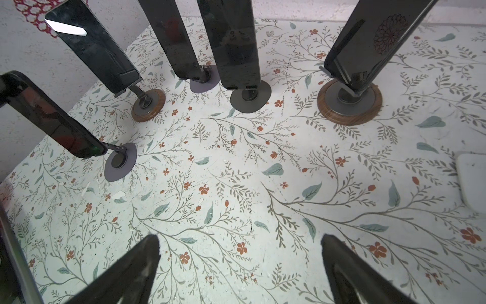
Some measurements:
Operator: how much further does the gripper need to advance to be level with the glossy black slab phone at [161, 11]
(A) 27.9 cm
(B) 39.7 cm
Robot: A
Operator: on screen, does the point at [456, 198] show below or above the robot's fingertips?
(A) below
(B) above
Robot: B
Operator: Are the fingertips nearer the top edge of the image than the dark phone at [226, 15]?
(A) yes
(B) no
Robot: B
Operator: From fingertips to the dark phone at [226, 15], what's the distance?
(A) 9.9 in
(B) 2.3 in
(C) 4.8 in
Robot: A
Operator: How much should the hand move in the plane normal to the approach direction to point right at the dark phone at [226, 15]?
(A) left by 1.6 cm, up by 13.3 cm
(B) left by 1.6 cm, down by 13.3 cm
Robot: A
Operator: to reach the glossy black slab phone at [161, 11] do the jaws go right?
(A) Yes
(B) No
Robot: B
